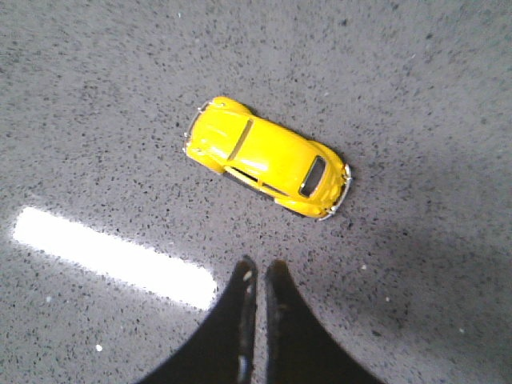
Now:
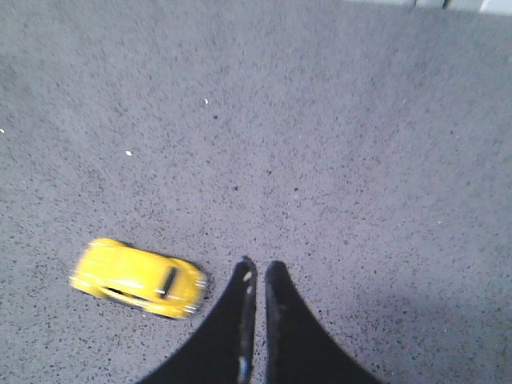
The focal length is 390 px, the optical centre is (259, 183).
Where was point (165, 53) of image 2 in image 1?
out of view
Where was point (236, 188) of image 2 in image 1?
[344, 20]
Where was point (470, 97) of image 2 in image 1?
out of view
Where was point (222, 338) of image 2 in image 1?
on the gripper
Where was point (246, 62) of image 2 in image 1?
out of view
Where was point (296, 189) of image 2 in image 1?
[429, 33]
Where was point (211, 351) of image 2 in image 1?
on the gripper
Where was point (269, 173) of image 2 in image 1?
[394, 3]
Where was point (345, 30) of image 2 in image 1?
out of view
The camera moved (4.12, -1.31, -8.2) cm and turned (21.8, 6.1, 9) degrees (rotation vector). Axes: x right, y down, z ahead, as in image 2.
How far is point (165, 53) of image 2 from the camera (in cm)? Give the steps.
Same point in image 1: out of view, so can't triangulate
Depth by eye ~ 47.7 cm
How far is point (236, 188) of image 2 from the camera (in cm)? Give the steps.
Same point in image 1: (344, 20)
Lens distortion: small
With the camera's turn undone = (344, 20) rotated by (-21.8, -6.1, -9) degrees = (283, 171)
Disparity in x = 283 - 236 = 47 px
Pixels from centre = 283 - 259 = 24 px
Depth = (focal length * move right - pixels from centre * move ahead) / disparity = (390 * 4.12 - 24 * (-8.2)) / 47 = (1606.8 - (-196.8)) / 47 = 1803.6 / 47 = 38.4 cm
